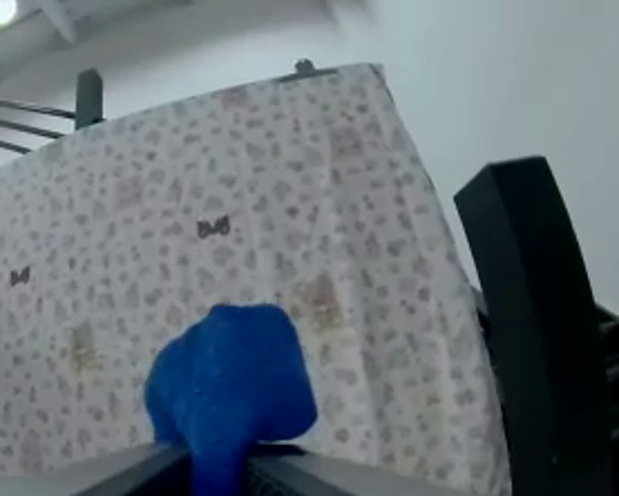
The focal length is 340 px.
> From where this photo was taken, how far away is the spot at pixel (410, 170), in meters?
0.889 m
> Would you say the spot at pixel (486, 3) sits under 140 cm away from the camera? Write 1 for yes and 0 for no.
0
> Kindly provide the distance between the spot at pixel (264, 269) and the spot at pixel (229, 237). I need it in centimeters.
11.7 cm
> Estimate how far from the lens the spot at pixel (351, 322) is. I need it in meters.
0.756 m
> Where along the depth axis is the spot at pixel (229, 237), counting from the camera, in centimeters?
79.7 cm
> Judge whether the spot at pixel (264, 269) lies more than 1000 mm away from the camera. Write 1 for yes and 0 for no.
0
